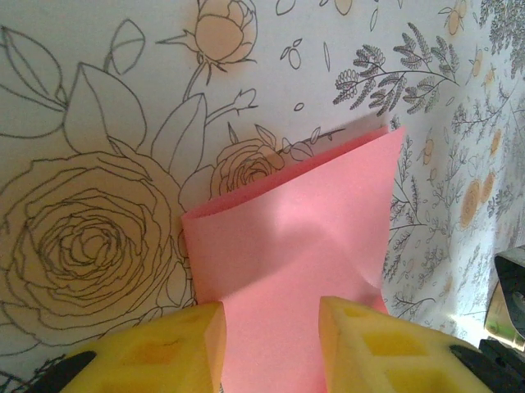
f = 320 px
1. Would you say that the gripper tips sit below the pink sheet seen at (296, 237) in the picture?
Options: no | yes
yes
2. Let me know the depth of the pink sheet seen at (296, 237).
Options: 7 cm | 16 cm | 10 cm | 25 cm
10 cm
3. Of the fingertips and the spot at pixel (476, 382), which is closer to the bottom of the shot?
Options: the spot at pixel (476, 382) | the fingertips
the spot at pixel (476, 382)
